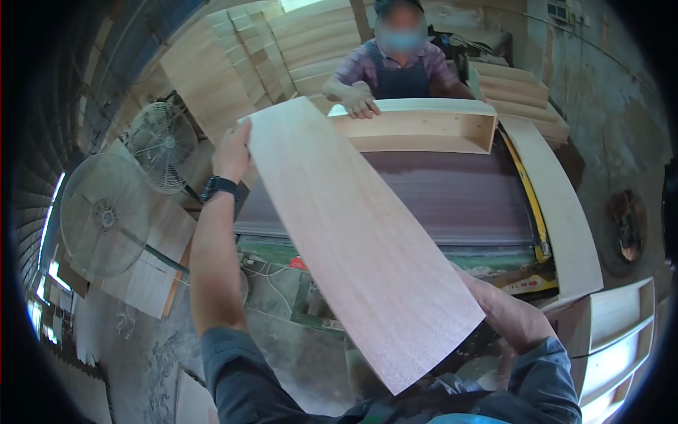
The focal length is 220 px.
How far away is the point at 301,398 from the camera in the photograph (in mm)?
888

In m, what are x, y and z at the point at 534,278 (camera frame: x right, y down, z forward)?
(0.500, 0.172, 0.403)

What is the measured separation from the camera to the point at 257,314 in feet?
4.101

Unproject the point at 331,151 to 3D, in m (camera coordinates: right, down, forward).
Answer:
(-0.029, -0.105, 0.354)

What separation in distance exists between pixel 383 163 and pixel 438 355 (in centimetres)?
59.7

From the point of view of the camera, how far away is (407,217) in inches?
12.04

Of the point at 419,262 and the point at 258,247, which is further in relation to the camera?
the point at 258,247

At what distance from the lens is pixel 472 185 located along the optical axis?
57.7 centimetres

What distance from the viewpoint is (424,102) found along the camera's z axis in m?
0.592

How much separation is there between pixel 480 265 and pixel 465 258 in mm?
50

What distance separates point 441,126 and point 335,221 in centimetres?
60.8

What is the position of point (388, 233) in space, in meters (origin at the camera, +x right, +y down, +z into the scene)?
(0.055, 0.026, 0.292)

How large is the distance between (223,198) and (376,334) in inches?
11.02

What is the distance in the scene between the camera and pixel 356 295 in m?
0.249

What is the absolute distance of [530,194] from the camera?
17.68 inches

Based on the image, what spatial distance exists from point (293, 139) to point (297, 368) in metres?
1.222

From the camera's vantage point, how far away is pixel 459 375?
445 millimetres

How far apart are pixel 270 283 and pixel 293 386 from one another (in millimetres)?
709

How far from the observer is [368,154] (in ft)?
2.384

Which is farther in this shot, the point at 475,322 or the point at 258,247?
the point at 258,247
